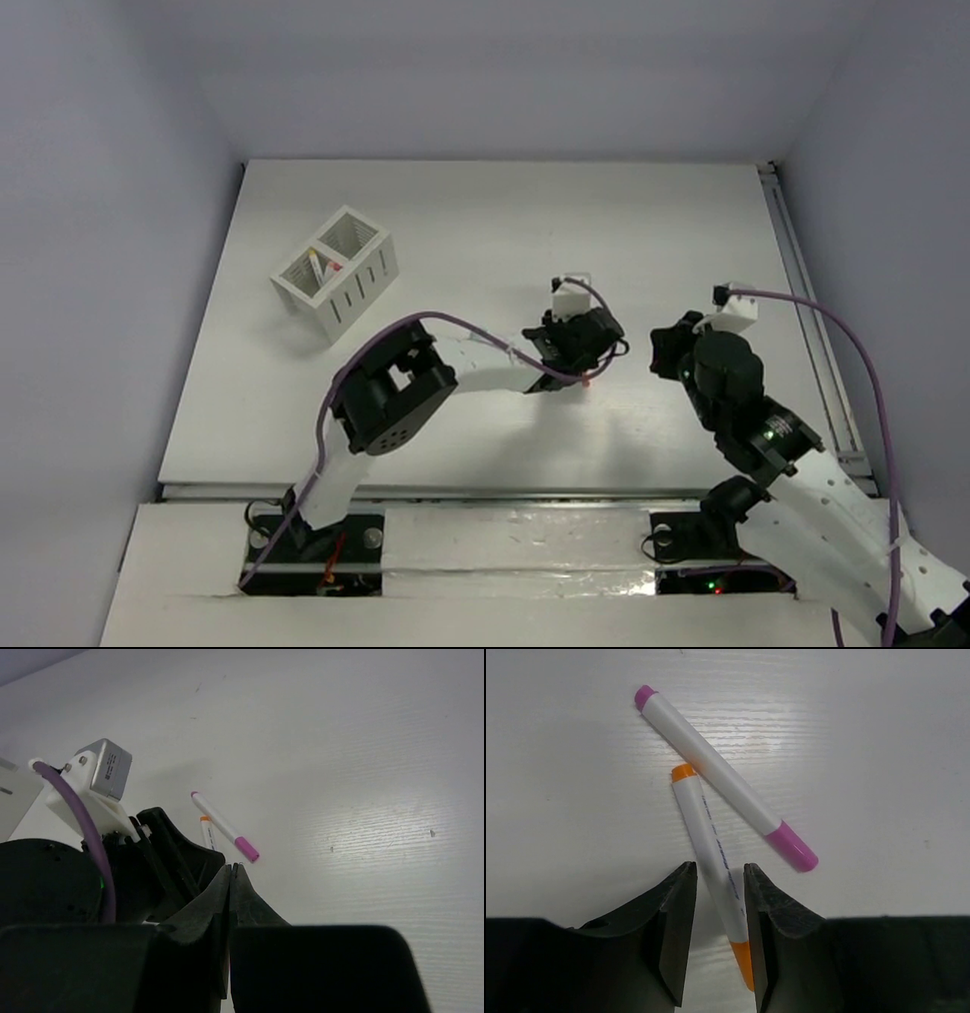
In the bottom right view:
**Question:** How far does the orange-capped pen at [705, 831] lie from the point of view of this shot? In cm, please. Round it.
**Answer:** Relative to the camera, the orange-capped pen at [705, 831] sits at a depth of 15 centimetres.

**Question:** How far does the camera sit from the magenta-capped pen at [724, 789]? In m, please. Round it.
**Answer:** Relative to the camera, the magenta-capped pen at [724, 789] sits at a depth of 0.15 metres.

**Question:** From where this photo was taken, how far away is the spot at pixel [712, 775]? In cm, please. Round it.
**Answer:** The distance from the camera to the spot at pixel [712, 775] is 15 centimetres.

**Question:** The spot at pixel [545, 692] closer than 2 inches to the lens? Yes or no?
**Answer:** no

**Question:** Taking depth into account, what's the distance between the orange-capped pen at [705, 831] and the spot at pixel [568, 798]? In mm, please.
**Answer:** The real-world distance between the orange-capped pen at [705, 831] and the spot at pixel [568, 798] is approximately 66 millimetres.

